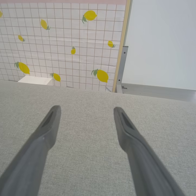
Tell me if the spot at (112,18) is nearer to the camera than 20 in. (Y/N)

N

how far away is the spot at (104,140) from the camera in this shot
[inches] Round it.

The spot at (104,140) sits about 11 in away.

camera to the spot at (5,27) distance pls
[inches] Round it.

Estimated at 31 in.

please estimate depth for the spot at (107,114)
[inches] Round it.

About 13 in.

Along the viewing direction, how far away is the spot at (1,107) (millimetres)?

It's 319 mm away.

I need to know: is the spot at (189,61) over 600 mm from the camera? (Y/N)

Y

